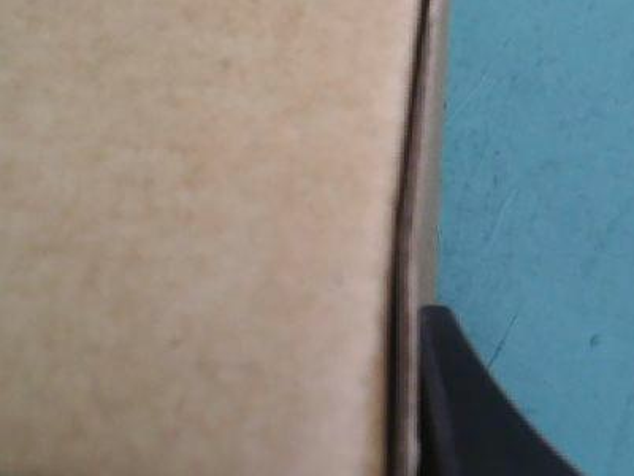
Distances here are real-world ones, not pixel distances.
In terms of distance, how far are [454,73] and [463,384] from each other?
0.872 ft

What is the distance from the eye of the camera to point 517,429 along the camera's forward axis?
0.284 feet

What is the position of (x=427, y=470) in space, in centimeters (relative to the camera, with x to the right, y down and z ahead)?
(1.2, 2.4, 8.4)

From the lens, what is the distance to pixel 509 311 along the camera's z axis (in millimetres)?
315

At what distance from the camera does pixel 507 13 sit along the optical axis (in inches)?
13.64

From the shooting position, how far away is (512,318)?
31.5 centimetres

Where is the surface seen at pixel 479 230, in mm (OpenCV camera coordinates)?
(68, -3, 324)

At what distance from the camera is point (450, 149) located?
0.33 m

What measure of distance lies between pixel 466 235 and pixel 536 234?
2.9cm

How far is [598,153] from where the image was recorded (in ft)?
1.07

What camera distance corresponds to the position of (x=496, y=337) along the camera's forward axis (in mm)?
314

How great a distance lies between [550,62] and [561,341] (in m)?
0.12

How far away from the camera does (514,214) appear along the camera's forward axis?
1.065 feet

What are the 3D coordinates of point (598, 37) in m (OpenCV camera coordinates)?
(0.127, -0.090, 0.340)

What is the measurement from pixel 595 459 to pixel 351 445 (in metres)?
0.25

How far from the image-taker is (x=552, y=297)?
12.40 inches

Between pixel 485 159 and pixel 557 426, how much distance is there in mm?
111

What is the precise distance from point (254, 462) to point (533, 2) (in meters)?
0.31
